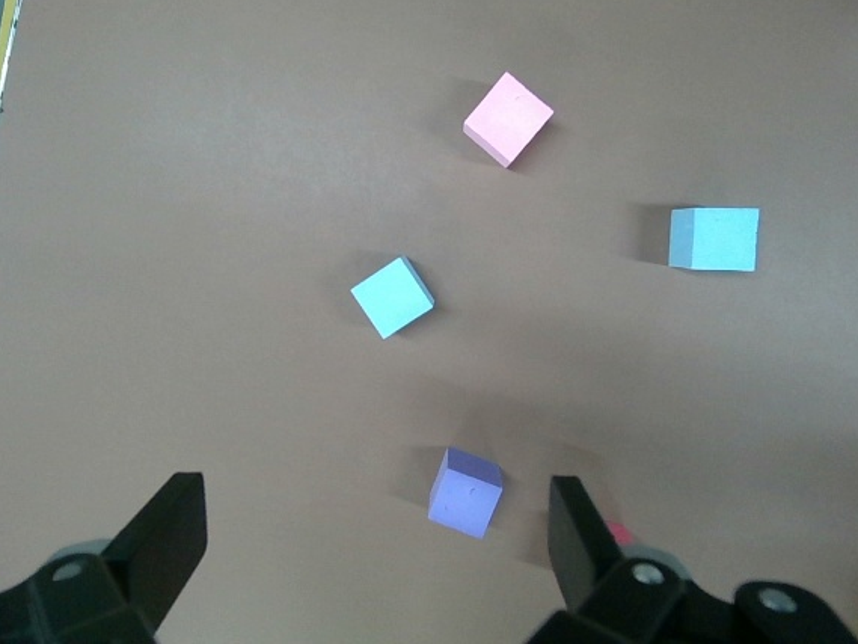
Prompt: Going 300 millimeters along the direction the fingers point: short of the light blue block near 394,296 still? Write 1 for yes and 0 for no.
Response: 1

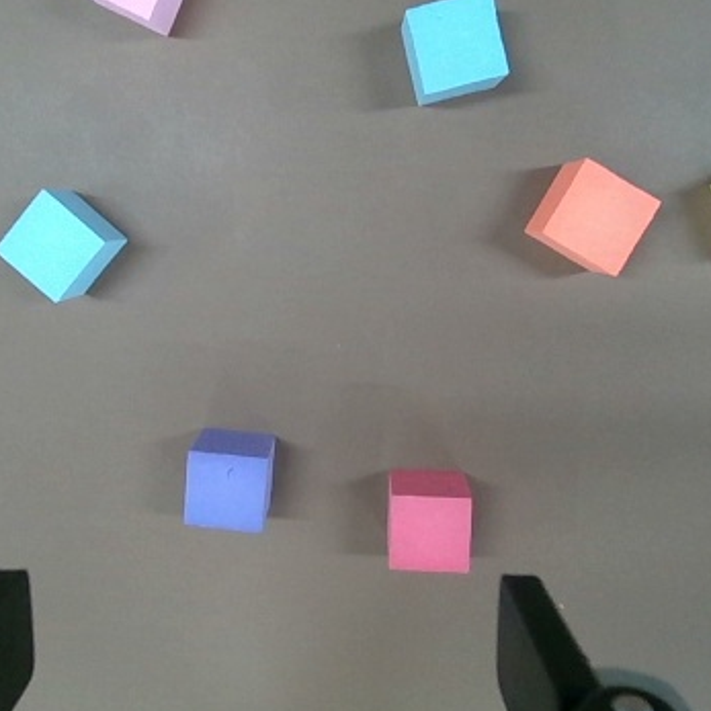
Prompt: Going 730 millimeters along the direction the fingers point: short of the pink-red block near 427,500 still? Write 1 for yes and 0 for no.
Response: 0

